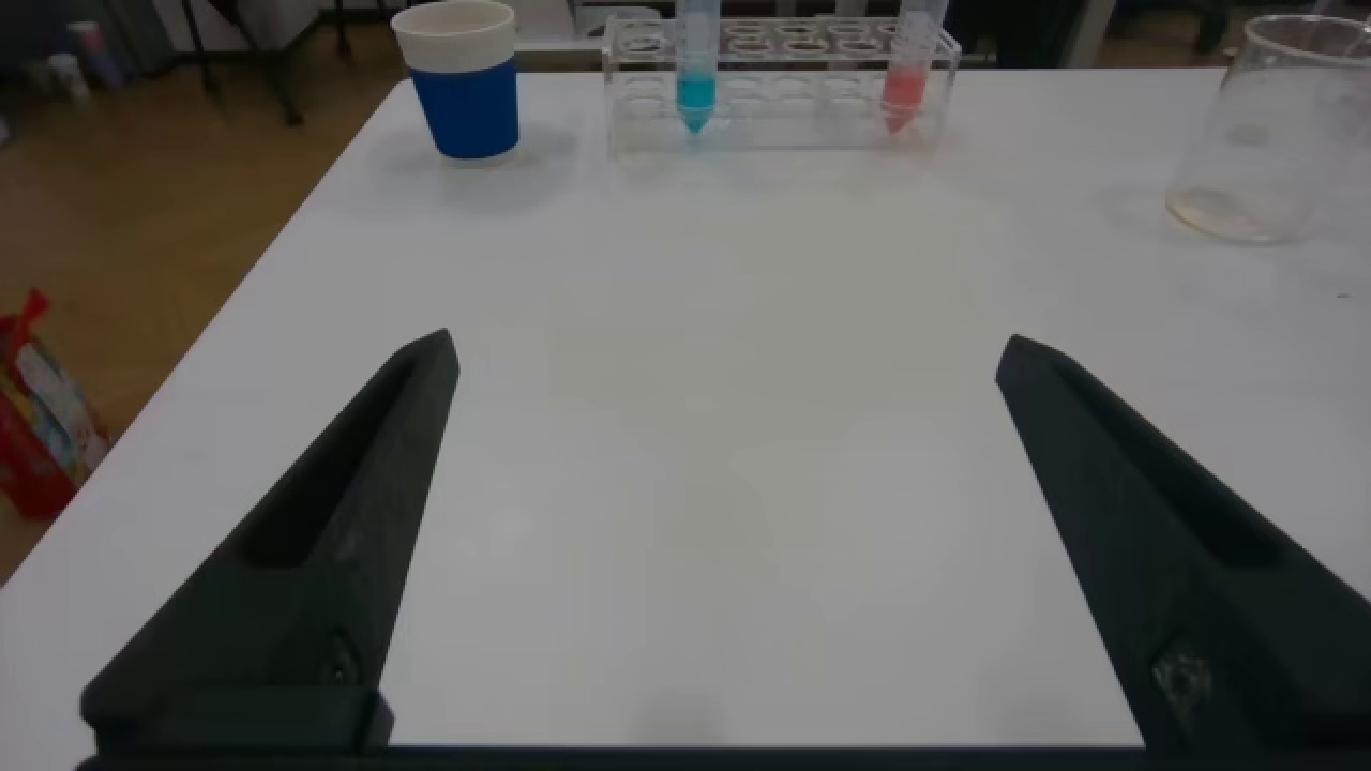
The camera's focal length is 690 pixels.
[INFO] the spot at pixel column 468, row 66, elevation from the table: 7 centimeters
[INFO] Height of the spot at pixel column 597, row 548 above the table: 0 centimeters
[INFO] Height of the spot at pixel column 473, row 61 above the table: 7 centimeters
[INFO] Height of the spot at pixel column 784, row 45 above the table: 6 centimeters
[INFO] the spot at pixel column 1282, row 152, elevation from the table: 6 centimeters
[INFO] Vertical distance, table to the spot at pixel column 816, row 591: 0 centimeters
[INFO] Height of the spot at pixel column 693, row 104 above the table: 3 centimeters
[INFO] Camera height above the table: 23 centimeters
